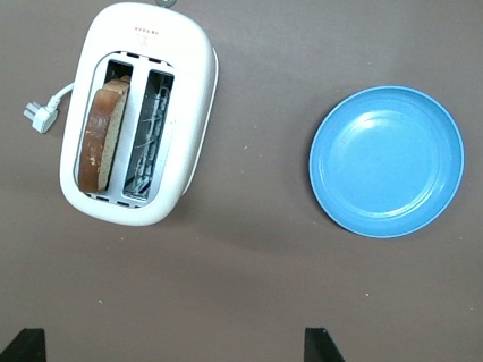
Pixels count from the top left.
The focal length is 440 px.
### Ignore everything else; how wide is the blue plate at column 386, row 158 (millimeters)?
196

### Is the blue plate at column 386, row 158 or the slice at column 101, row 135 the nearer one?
slice

